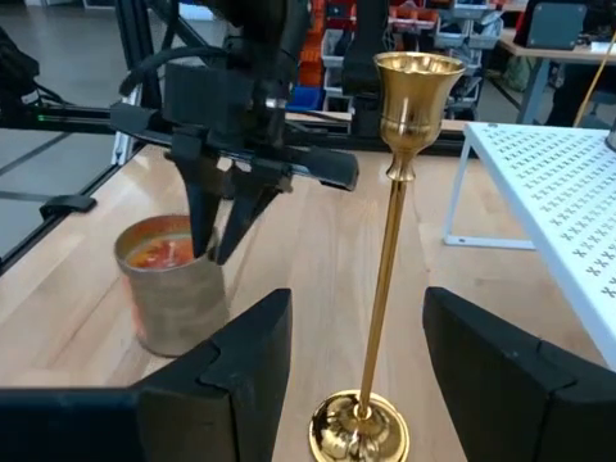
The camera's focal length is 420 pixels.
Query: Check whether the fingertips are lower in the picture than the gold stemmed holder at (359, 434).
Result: No.
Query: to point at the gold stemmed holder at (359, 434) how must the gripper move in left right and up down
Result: Just 0.016 metres to the right and 0.158 metres down.
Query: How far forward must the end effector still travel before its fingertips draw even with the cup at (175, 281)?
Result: 0.160 metres in the pointing direction.
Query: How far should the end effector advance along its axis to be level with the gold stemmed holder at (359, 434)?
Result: 0.107 metres or so.
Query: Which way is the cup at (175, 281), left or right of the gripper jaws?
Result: The cup at (175, 281)? left.
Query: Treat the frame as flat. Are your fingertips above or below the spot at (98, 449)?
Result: The fingertips appear above the spot at (98, 449) in the frame.
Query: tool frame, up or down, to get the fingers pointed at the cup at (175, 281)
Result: In the end effector's frame, pointing straight at the cup at (175, 281) requires the gripper to move down.
